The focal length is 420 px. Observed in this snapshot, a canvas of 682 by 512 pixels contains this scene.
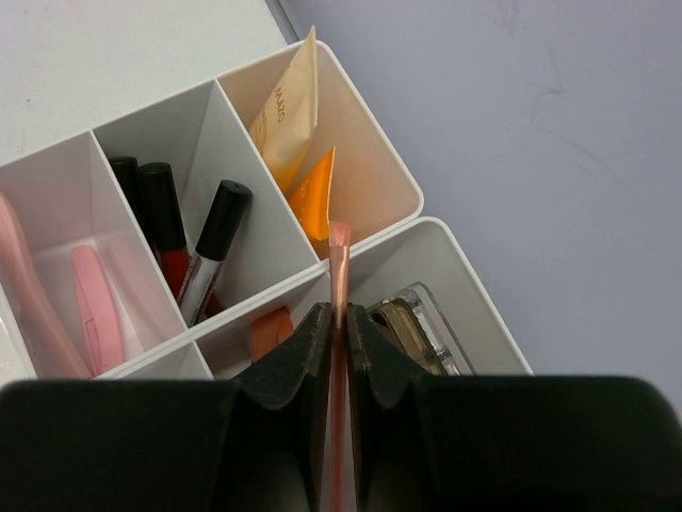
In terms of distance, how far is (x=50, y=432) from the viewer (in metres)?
0.032

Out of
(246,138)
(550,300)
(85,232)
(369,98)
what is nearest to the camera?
(246,138)

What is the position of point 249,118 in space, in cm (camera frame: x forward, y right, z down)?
(19.7, -4.1, -6.4)

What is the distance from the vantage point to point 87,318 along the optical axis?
211 mm

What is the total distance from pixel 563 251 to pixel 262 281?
8.87 inches

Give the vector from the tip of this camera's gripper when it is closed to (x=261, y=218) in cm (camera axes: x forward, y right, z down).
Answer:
(3.2, -3.3, -3.6)

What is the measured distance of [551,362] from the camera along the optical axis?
1.069ft

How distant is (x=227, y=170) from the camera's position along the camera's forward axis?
193mm

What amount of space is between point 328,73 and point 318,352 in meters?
0.137

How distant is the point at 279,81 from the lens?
0.602 feet

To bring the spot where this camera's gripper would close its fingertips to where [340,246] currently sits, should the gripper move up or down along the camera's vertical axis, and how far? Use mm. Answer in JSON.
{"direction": "up", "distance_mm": 23}

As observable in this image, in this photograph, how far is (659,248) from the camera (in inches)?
10.10

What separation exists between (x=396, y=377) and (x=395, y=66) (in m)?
0.356

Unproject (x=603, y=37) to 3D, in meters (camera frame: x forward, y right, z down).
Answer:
(0.255, 0.164, -0.133)

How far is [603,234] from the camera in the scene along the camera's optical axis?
0.279m

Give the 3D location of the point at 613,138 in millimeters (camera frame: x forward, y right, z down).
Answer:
(263, 175, -73)

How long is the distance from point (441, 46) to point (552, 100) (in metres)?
0.105

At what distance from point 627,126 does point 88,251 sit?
324 mm

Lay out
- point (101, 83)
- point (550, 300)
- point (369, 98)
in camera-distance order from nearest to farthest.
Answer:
point (101, 83) → point (550, 300) → point (369, 98)

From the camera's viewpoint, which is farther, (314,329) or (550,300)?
(550,300)

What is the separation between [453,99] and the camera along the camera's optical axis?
342 millimetres

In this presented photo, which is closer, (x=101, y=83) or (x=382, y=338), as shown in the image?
(x=382, y=338)

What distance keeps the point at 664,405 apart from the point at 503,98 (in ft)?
1.056

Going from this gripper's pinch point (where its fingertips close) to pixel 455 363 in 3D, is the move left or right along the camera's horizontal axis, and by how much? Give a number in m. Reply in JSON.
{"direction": "right", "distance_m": 0.042}

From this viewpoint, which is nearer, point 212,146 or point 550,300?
point 212,146

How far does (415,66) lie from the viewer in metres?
0.363

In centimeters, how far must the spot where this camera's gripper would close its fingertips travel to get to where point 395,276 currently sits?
5.7
